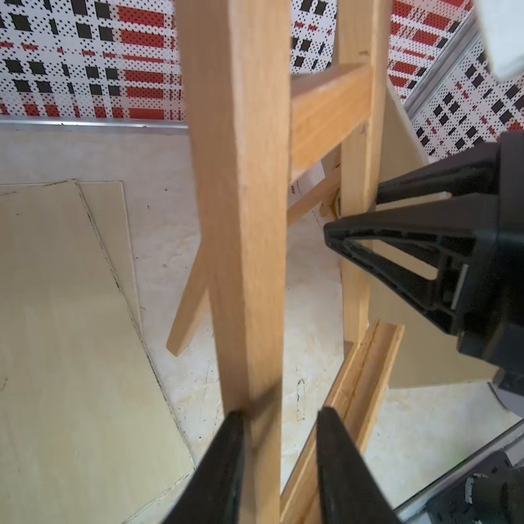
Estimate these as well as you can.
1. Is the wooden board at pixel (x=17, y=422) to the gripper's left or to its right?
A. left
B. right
A
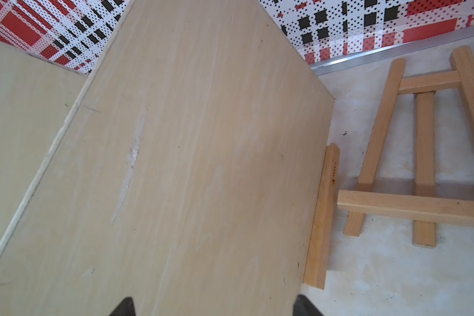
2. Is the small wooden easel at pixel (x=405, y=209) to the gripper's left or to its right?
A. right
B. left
A
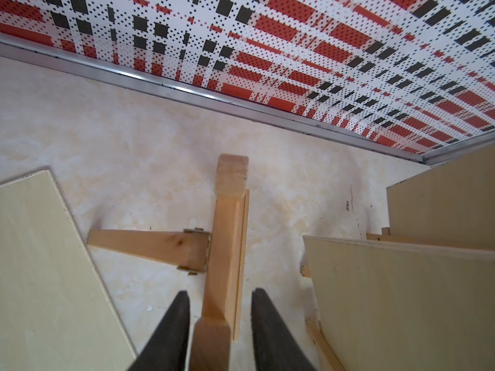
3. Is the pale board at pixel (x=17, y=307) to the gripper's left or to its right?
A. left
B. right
A
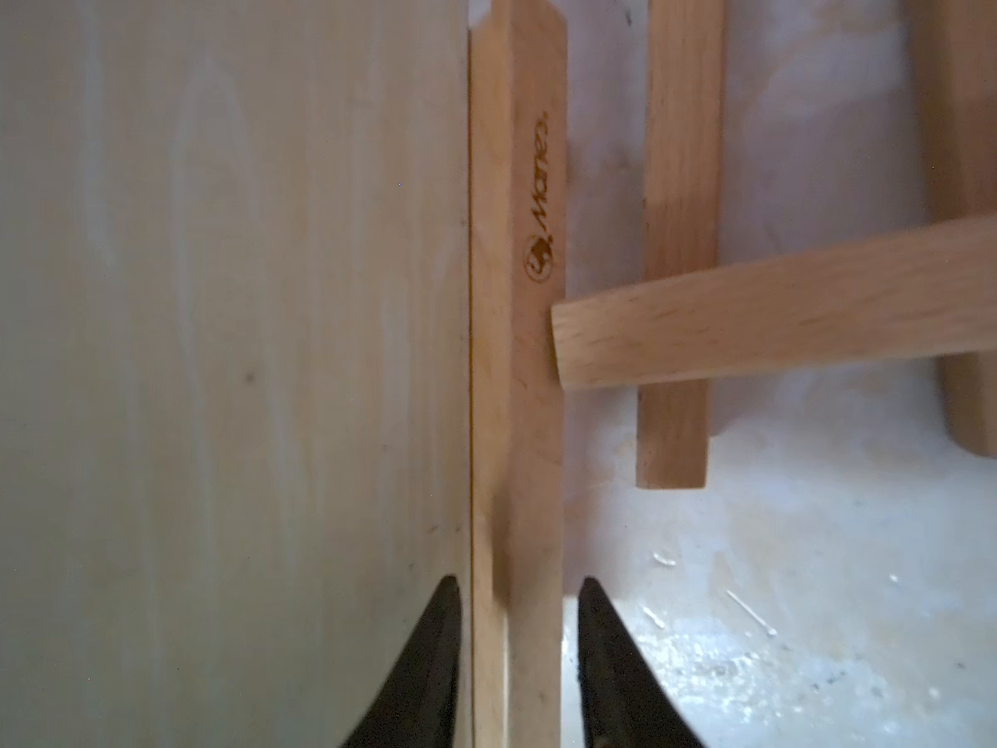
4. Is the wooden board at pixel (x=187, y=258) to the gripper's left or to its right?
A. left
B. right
A
